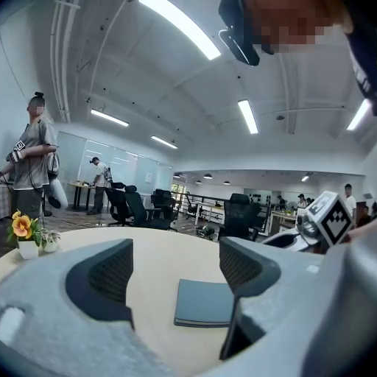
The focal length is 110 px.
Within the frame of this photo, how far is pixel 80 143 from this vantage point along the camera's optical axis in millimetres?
2626

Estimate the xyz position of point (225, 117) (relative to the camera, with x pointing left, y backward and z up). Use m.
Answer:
(-1.282, -3.271, 2.356)

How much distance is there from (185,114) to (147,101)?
1329 mm

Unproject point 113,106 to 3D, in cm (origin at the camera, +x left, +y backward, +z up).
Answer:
(247.4, -270.1, 275.1)

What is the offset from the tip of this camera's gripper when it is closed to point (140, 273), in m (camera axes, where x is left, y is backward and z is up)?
(0.148, -0.180, -0.230)

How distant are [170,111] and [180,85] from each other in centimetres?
114.0

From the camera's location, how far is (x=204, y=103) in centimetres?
285.8

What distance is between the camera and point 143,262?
0.355 meters

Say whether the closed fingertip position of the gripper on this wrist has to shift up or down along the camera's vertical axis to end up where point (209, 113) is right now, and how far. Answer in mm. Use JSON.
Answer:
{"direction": "up", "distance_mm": 2458}

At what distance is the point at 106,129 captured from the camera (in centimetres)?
320.6

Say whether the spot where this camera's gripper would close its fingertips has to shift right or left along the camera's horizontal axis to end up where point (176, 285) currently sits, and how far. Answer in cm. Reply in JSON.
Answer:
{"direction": "left", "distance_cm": 2.8}

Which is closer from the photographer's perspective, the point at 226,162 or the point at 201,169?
the point at 226,162

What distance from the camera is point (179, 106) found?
3.028m

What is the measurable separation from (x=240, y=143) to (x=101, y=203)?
204.89 inches

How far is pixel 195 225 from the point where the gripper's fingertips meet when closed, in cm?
369.4

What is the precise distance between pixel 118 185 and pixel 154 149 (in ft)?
12.013

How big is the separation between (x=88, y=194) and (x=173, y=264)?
3.849 meters

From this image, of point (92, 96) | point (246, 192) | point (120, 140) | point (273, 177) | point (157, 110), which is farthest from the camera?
point (246, 192)

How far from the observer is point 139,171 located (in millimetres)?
4530

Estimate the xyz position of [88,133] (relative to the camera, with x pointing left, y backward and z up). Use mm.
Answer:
(3472, -2763, 1943)

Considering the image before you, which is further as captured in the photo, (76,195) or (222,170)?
(222,170)

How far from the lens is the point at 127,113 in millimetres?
3150

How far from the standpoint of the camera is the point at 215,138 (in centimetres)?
457.5

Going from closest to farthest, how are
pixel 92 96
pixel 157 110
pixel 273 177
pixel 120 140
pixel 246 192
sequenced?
1. pixel 92 96
2. pixel 157 110
3. pixel 120 140
4. pixel 273 177
5. pixel 246 192

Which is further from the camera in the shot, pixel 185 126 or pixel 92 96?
pixel 185 126

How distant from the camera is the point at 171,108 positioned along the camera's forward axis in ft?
10.345

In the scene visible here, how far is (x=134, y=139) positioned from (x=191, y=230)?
4204 mm
